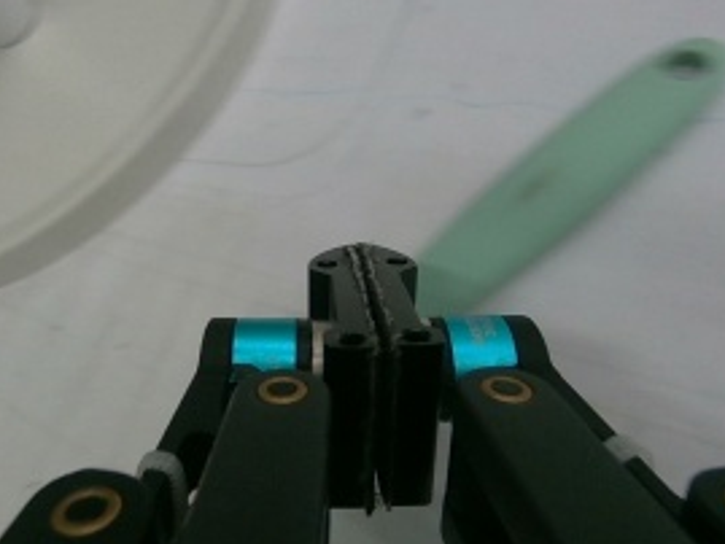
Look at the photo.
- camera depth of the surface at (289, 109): 156 mm.
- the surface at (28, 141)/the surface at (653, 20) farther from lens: The surface at (28, 141).
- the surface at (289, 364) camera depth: 80 mm.
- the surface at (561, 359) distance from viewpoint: 108 mm.
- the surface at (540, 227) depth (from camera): 119 mm.
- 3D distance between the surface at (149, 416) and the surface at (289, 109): 86 mm.
